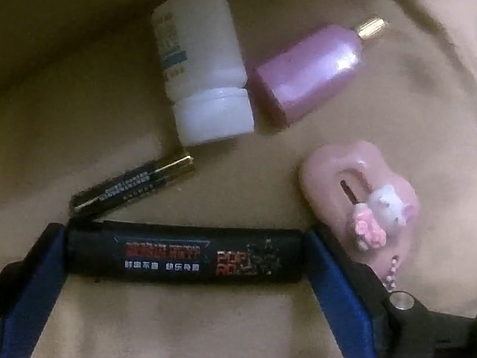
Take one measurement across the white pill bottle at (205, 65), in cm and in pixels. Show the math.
Real span ≈ 2.6 cm
Opposite edges: (163, 75), (242, 58)
Apparent span = √((242 - 163)² + (75 - 58)²) = 81 px
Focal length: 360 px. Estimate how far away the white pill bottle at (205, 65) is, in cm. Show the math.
Depth = focal length · real span / apparent span = 360 · 2.6 / 81 = 11.6 cm
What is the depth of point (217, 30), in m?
0.11
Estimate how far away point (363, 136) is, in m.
0.12
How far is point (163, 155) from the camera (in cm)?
11.8
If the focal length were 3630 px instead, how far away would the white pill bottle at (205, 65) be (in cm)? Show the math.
Depth = focal length · real span / apparent span = 3630 · 2.6 / 81 = 116.5 cm
